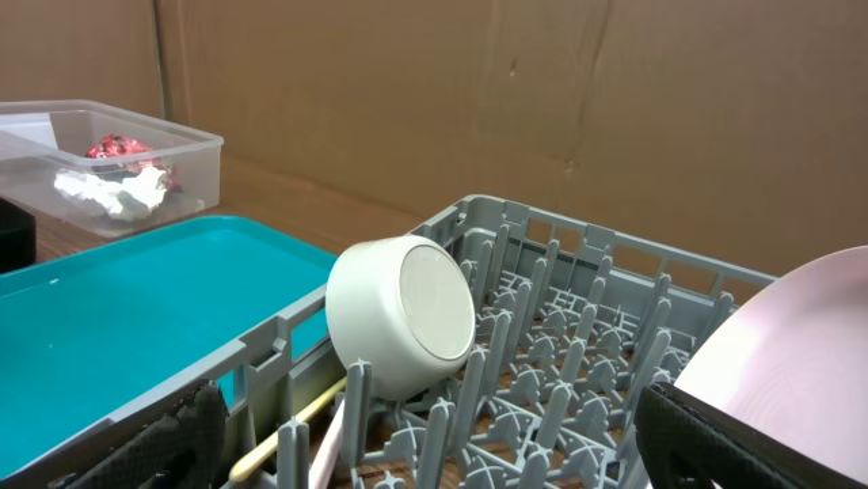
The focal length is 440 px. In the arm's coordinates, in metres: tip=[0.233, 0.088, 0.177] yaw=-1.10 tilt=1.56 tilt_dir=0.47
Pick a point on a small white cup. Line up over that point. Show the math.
Small white cup: at (399, 303)
Spot straight below the gripper: below the picture
Offset right in the picture ≈ -0.009 m
Offset up in the picture ≈ 0.157 m
Picture right, in the arm's axes = (cos(yaw), sin(yaw)) = (cos(-1.10), sin(-1.10)) = (0.454, -0.891)
Picture up, in the arm's axes = (-sin(yaw), cos(yaw)) = (0.891, 0.454)
Move = offset right × picture right + offset up × picture up = -0.009 × (0.454, -0.891) + 0.157 × (0.891, 0.454) = (0.136, 0.079) m
Goal = tip + move = (0.233, 0.088) + (0.136, 0.079) = (0.369, 0.167) m
Length of the move = √(0.136² + 0.079²) = 0.157 m
Already lined up (within 0.02 m)? 0.157 ≥ 0.02, so no
